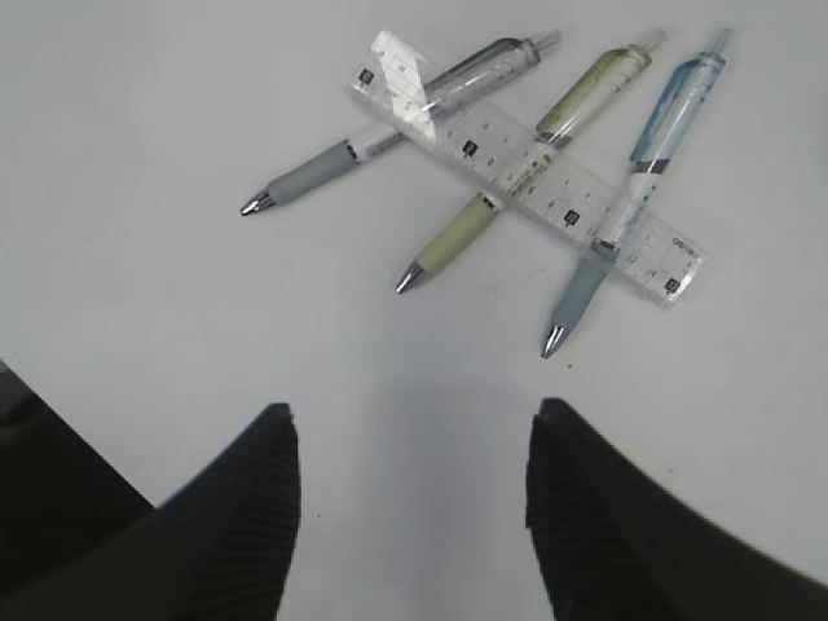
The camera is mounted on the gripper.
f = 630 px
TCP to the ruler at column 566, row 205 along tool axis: 15.2 centimetres.
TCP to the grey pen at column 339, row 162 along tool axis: 16.4 centimetres.
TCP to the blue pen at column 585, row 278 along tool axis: 14.4 centimetres.
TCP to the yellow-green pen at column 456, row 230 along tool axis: 15.4 centimetres.
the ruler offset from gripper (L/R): 6.7 centimetres right.
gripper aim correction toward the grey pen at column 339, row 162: 2.7 centimetres left, 1.1 centimetres up.
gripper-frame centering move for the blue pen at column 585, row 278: 7.6 centimetres right, 3.5 centimetres down.
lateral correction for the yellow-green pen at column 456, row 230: Right.
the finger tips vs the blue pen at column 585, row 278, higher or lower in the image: Lower.
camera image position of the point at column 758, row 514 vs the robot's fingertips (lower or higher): Lower.
